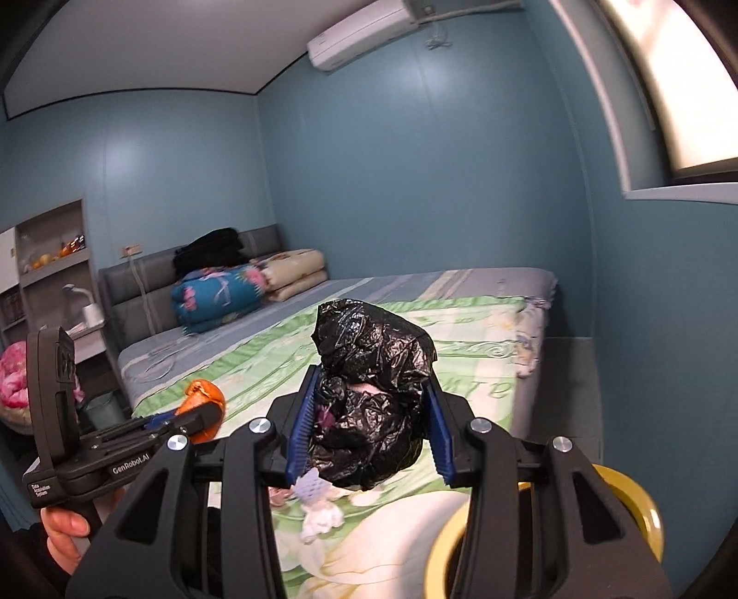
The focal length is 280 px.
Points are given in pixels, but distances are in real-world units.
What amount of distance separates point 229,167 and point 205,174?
0.269 meters

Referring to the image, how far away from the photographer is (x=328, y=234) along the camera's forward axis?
7.801ft

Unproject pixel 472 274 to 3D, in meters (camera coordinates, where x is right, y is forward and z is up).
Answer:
(0.600, 1.605, 0.144)

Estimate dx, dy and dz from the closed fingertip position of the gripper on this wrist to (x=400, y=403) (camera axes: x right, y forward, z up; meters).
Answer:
(0.010, -0.025, -0.004)

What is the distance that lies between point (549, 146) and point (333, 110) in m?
1.651

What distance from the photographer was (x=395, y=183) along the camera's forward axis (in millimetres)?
1874

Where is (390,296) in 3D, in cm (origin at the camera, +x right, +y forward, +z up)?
(11.1, 155.5, 1.7)

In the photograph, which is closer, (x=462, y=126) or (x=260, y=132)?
(x=462, y=126)

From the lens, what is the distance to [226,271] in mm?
1710

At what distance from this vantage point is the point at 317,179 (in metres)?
2.261

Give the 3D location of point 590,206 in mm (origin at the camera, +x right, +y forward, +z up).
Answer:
(1237, 1175, 523)

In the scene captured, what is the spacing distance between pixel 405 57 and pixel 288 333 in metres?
1.982

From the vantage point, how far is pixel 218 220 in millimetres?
2244

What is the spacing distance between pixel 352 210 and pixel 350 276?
21.69 inches

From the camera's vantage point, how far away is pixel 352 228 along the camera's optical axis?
2215 millimetres

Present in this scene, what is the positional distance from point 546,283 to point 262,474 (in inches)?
61.28

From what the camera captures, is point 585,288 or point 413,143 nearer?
point 585,288

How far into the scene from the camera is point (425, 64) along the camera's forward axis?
1.408m

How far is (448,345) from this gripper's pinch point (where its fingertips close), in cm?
72.1

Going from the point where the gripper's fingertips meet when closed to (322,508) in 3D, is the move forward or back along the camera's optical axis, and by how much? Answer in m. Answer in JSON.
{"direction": "forward", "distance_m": 0.201}

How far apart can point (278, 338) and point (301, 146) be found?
189.2 centimetres

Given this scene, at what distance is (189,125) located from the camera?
1852mm

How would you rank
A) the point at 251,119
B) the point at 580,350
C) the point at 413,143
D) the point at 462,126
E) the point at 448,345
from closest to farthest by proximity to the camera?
the point at 448,345, the point at 580,350, the point at 462,126, the point at 413,143, the point at 251,119

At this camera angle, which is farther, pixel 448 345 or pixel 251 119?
pixel 251 119

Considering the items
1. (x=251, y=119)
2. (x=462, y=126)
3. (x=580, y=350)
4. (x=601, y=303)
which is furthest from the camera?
(x=251, y=119)

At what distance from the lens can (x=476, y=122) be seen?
1.406 meters

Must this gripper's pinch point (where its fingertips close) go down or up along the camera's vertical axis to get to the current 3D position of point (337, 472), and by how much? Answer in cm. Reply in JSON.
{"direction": "down", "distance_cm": 3.4}
